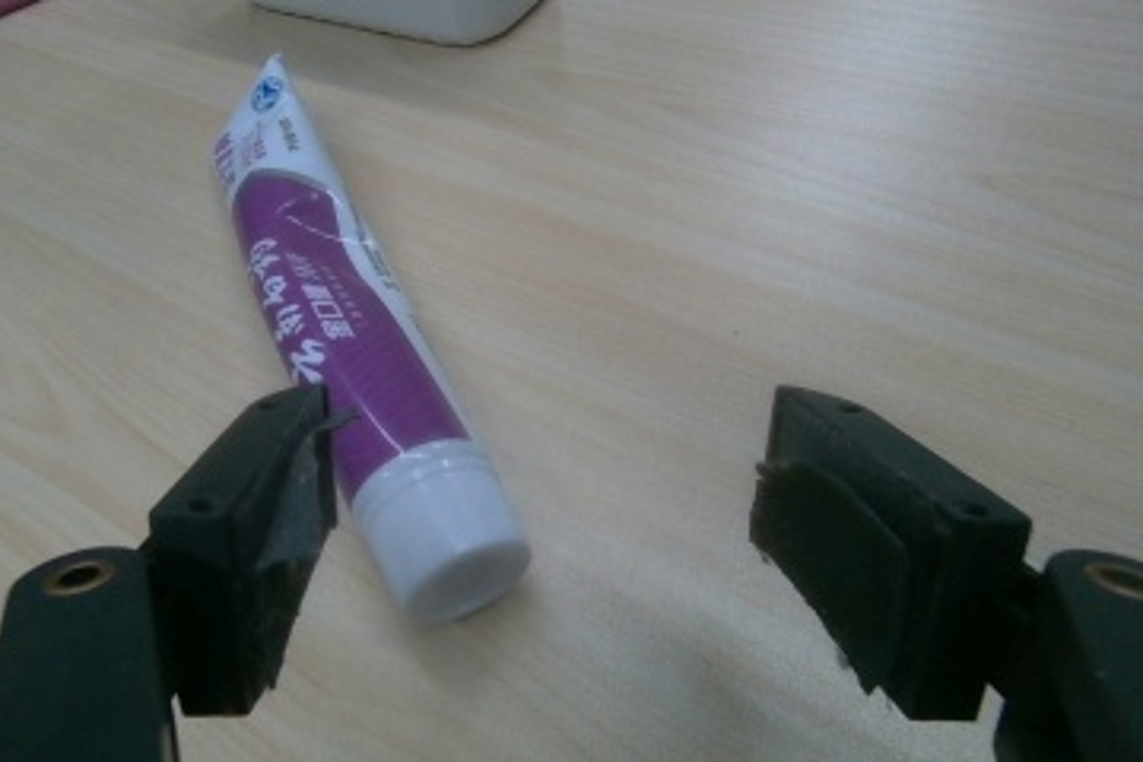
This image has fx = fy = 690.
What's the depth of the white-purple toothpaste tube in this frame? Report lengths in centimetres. 12.6
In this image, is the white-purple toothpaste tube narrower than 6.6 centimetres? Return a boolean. true
